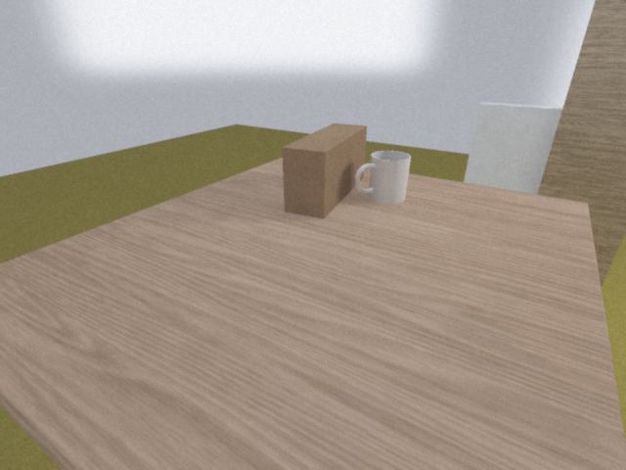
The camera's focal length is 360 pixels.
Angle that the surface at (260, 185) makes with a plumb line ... 90 deg
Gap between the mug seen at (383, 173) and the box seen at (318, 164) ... 2.4 cm
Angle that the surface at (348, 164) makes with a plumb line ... 0 deg
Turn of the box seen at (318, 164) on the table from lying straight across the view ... 67 deg
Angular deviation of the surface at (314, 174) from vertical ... 0 deg
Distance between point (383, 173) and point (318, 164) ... 14.8 cm
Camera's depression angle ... 27 deg
